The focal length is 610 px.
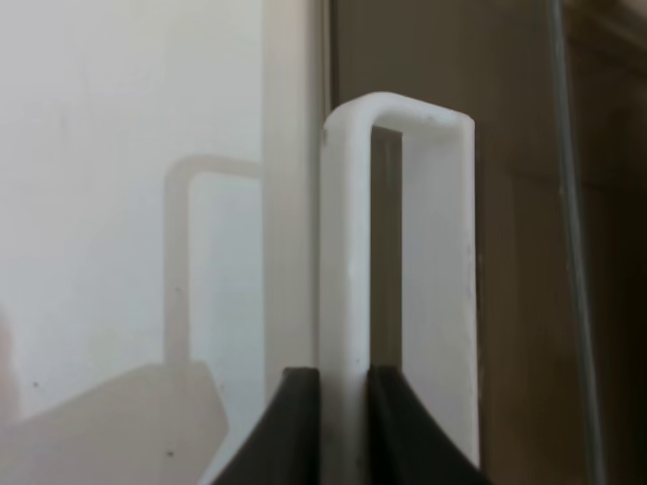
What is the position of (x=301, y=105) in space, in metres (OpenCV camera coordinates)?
(-0.007, -0.040, 0.181)

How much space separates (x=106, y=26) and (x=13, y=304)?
0.222ft

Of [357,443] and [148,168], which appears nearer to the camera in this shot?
[357,443]

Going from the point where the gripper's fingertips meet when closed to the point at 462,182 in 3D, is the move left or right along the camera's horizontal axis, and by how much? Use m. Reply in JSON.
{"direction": "right", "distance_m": 0.029}

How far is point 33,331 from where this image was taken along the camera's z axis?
132 mm

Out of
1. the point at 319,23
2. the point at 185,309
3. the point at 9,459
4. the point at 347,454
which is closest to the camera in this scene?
the point at 347,454

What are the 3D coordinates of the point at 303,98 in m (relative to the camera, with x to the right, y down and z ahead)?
(-0.006, -0.043, 0.181)

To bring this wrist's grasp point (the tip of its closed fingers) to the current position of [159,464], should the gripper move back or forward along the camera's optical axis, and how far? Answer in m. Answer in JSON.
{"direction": "forward", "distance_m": 0.027}

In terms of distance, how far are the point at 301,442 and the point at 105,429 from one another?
7.0cm

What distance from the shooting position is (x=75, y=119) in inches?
5.55

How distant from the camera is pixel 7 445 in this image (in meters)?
0.128

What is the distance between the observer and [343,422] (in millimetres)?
106

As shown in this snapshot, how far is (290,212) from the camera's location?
176 millimetres

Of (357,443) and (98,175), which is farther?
(98,175)

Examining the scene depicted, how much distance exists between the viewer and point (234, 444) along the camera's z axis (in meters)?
0.159

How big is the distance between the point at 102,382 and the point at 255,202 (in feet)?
0.196

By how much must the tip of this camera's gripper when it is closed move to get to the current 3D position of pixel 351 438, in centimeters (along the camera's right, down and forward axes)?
(0.2, 0.3, -1.5)

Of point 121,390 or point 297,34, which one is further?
point 297,34

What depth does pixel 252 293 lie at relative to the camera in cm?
16.6

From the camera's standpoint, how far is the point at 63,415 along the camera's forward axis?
0.442ft

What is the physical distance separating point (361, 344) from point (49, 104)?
88mm

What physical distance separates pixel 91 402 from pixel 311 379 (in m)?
0.059

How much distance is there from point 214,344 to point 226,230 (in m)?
0.030

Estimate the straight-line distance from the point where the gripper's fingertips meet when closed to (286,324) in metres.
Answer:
0.054

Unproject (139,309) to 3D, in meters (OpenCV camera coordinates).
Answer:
(-0.044, 0.016, 0.147)

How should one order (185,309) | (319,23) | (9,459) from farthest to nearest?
1. (319,23)
2. (185,309)
3. (9,459)

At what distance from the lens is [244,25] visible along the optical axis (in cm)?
17.0
